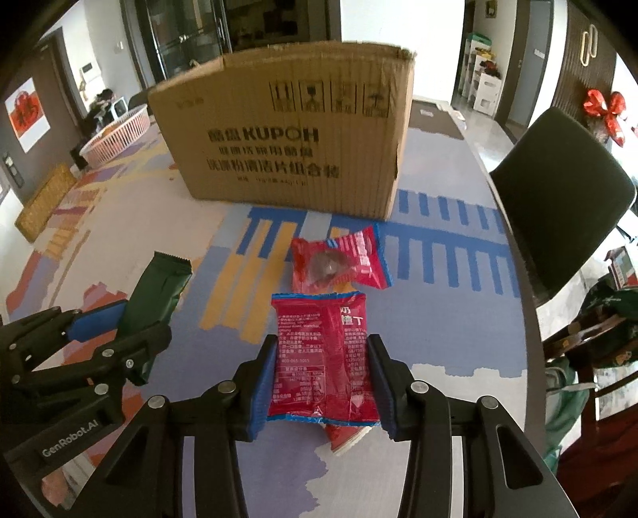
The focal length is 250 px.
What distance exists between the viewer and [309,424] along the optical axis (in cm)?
14.0

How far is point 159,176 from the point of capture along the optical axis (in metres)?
0.32

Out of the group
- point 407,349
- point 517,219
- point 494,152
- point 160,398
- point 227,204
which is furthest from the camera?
point 494,152

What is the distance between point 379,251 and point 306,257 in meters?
0.05

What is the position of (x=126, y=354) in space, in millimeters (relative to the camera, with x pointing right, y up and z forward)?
(-97, -40, 88)

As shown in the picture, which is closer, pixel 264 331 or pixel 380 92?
pixel 380 92

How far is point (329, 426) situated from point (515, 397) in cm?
14.9

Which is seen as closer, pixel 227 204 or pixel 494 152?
pixel 227 204

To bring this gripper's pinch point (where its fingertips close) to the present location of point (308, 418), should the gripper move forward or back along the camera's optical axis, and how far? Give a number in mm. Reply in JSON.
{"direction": "back", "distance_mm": 37}

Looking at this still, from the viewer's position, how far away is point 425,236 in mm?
215

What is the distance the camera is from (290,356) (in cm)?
10.4

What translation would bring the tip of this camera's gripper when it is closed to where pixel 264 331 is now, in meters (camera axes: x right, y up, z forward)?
(-0.045, -0.006, 0.048)

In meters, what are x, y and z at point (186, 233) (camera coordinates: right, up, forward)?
(-0.149, 0.045, 0.237)

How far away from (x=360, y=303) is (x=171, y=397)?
162 millimetres

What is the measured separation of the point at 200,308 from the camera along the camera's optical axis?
0.19 metres

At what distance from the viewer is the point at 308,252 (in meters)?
0.18

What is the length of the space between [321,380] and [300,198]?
0.17m

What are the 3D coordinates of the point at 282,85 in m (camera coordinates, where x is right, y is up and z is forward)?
(-0.027, 0.126, 0.127)

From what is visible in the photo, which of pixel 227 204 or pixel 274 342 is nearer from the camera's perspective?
pixel 274 342

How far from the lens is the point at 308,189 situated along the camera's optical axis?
211mm

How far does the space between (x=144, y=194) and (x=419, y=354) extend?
412 millimetres

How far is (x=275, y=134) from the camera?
166mm

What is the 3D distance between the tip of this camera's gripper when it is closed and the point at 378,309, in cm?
6.8

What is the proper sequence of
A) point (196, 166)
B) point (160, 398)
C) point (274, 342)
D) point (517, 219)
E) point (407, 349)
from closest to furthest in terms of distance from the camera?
point (160, 398)
point (274, 342)
point (407, 349)
point (196, 166)
point (517, 219)

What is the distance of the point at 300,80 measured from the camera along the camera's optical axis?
0.12 m

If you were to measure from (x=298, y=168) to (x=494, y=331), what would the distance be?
0.698 feet

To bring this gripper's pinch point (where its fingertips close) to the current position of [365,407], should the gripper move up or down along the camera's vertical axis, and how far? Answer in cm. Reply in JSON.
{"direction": "down", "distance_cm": 2.0}
